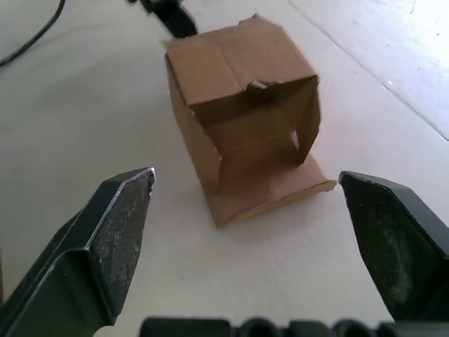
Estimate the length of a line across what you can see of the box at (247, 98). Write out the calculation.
True span ≈ 14.7 cm
Endpoints: (224, 28), (282, 204)
Apparent span = √((282 − 224)² + (204 − 28)²) = 185 px
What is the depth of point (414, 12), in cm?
34.5
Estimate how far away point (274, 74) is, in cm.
19.2
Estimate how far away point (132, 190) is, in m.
0.08
